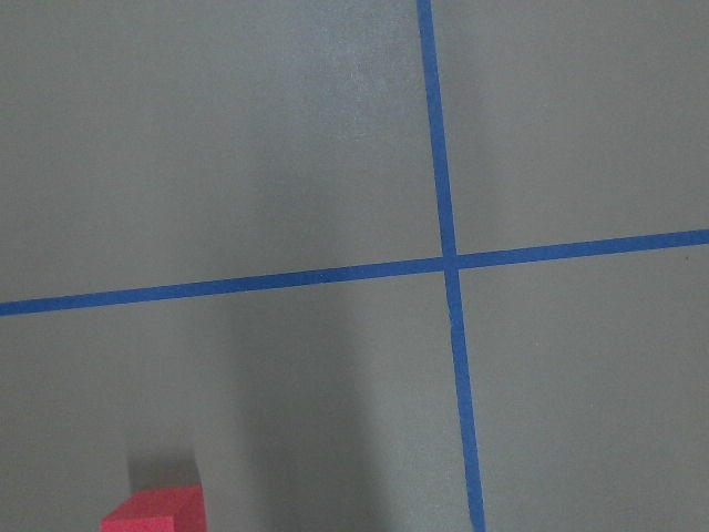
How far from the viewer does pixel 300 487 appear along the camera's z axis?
372 millimetres

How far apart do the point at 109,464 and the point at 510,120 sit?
390mm

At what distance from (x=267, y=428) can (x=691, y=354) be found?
30.5 cm

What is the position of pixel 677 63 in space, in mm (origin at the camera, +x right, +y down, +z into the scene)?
(227, -141, 357)

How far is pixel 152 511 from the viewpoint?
337mm

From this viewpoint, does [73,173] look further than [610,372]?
Yes

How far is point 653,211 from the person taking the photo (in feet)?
1.173

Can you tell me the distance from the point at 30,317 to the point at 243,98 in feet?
0.765

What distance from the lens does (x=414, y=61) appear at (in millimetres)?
371

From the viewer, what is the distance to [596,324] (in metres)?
0.360

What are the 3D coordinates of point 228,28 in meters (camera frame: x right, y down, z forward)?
(-0.094, -0.176, 0.382)

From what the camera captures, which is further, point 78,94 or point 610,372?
point 78,94

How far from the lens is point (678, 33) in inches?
14.07

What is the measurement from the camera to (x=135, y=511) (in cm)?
34.0

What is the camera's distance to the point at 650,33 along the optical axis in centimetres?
35.9

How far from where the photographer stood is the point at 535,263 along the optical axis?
0.363 m

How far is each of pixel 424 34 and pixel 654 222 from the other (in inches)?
8.28

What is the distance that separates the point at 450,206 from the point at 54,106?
12.21 inches

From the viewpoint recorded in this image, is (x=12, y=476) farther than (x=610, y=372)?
Yes

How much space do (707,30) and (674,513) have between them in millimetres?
339

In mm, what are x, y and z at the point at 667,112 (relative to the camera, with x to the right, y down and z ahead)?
(219, -106, 357)
